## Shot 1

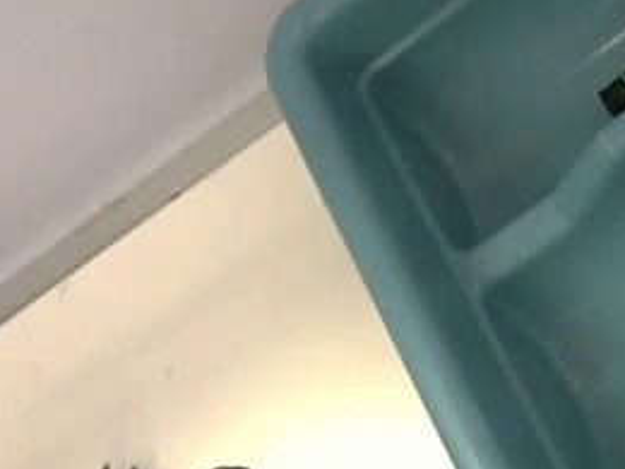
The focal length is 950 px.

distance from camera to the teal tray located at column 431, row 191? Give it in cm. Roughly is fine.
43cm.

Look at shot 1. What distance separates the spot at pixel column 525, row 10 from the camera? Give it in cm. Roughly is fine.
43cm.

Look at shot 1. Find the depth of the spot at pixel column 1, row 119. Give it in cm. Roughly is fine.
52cm.

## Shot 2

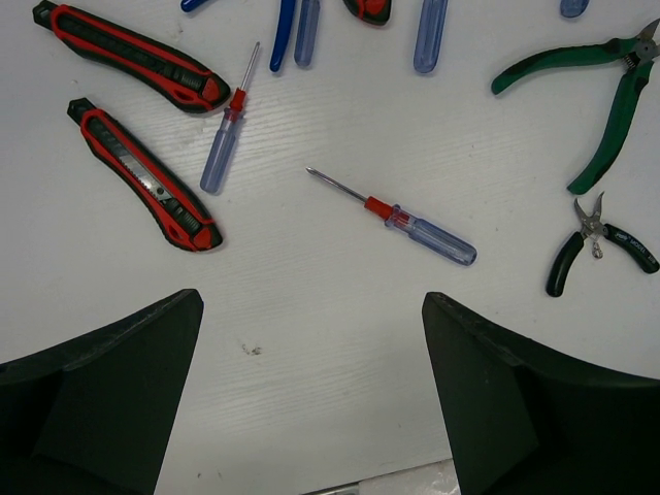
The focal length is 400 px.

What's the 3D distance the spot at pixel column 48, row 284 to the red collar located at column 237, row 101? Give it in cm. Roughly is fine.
22cm.

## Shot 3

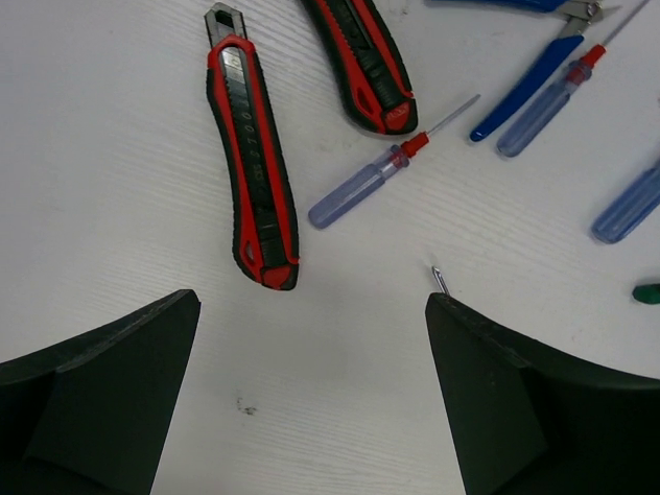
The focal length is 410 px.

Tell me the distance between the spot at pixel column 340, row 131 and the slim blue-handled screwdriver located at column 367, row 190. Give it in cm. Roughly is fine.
4cm.

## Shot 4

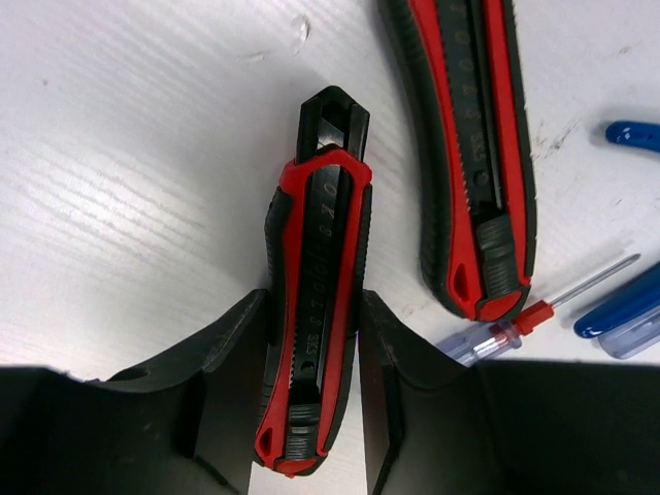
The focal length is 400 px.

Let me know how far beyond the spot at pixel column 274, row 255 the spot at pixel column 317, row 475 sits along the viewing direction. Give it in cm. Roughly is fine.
7cm.

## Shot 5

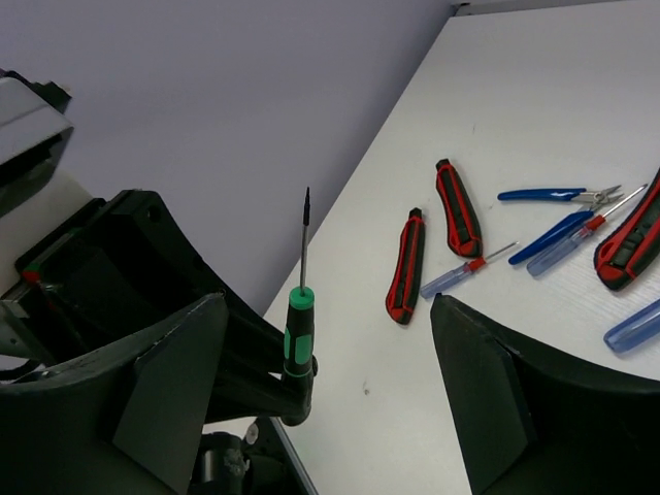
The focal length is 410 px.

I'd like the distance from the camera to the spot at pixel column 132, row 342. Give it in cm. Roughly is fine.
10cm.

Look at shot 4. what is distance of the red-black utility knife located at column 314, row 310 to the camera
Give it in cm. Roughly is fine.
14cm.

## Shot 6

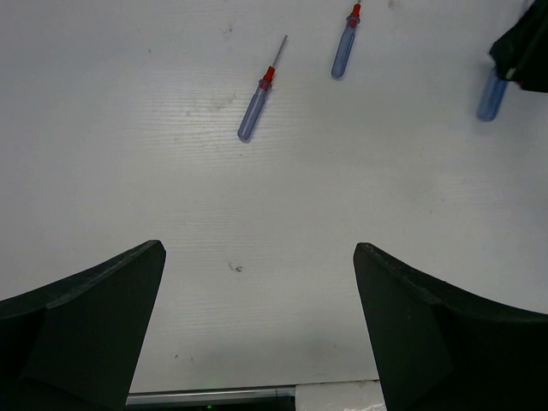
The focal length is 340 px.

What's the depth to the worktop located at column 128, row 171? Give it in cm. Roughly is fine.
38cm.

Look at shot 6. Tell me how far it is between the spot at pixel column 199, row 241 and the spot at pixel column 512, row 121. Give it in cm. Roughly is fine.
39cm.

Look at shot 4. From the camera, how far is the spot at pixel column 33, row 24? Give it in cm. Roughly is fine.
10cm.

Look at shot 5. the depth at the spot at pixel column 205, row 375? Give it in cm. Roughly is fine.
12cm.

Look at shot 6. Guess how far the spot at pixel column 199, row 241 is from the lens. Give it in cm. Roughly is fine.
38cm.

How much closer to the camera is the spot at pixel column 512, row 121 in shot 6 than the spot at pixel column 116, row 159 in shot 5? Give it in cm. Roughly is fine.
18cm.

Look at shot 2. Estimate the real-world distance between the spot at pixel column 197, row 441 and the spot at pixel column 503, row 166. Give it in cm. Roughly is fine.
35cm.

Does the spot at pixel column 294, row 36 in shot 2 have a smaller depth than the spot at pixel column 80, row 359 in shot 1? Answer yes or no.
Yes.

